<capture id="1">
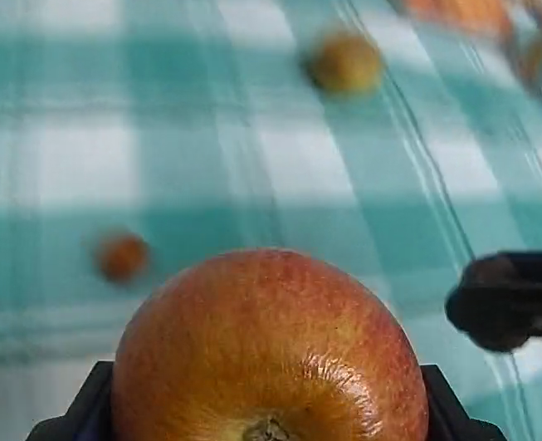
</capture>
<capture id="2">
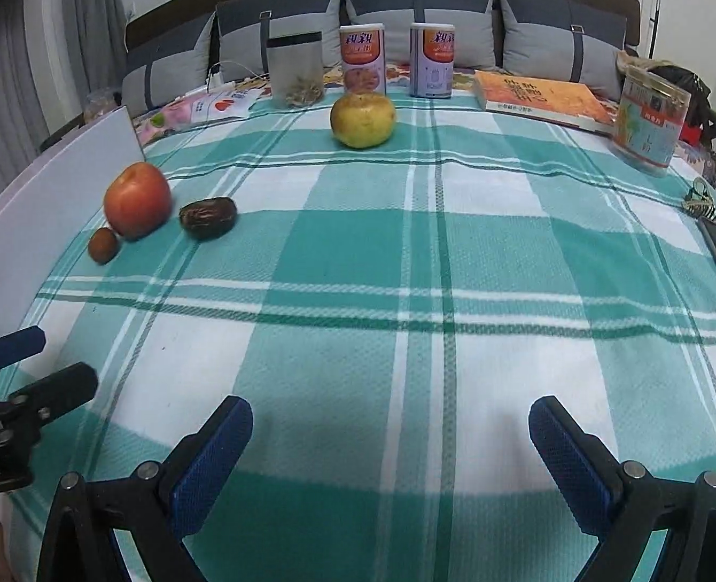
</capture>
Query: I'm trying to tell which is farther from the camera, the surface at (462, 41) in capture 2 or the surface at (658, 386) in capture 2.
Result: the surface at (462, 41) in capture 2
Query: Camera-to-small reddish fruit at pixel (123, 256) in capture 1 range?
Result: 295 mm
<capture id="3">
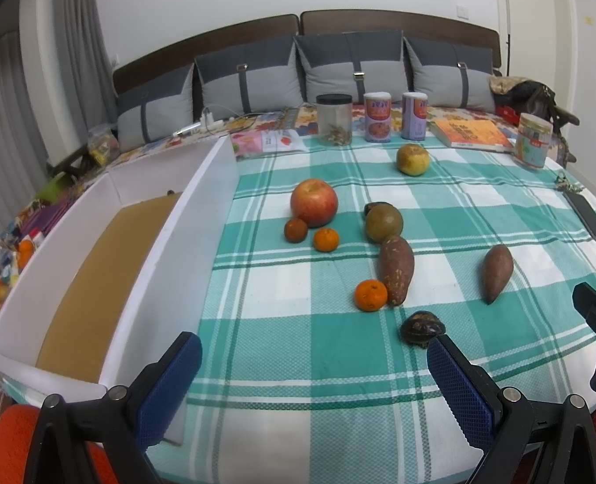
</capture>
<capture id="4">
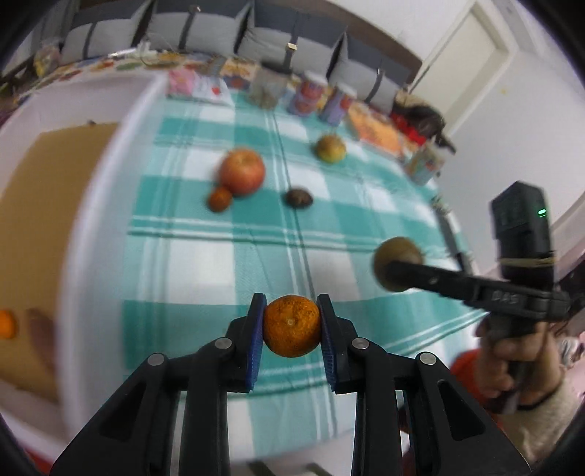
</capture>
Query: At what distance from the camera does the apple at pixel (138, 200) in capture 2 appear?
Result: 218 mm
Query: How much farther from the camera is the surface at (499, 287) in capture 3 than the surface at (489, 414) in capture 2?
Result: 106 mm
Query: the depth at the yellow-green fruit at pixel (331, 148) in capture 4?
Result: 407 mm
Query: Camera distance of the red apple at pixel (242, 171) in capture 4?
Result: 267 mm
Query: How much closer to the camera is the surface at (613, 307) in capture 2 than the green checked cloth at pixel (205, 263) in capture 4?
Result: 90 mm
